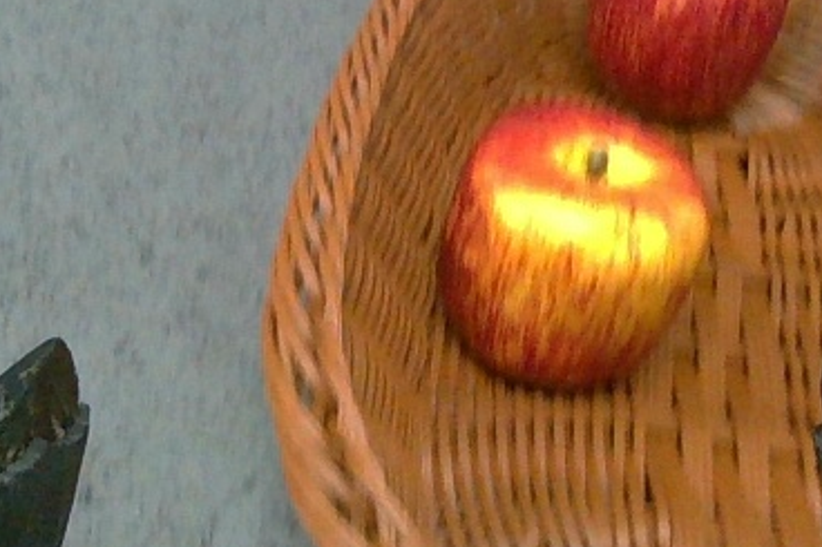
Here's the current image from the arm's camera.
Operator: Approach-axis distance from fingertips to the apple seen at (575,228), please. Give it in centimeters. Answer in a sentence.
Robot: The approach depth from the fingertips to the apple seen at (575,228) is about 10.0cm.
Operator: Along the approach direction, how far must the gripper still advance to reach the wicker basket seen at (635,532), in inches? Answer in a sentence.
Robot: Measured along the approach axis, the fingertips are short of the wicker basket seen at (635,532) by 2.6in.
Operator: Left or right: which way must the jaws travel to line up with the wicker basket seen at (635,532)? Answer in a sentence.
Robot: The wicker basket seen at (635,532) is positioned to the gripper's right.
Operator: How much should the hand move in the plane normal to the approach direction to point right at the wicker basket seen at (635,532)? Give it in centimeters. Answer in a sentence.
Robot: The in-plane displacement from the gripper axis to the wicker basket seen at (635,532) amounts to 6.0cm right and 11.7cm down.
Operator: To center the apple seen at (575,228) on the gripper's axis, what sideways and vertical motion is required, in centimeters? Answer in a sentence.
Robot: The in-plane displacement from the gripper axis to the apple seen at (575,228) amounts to 4.4cm right and 5.1cm down.
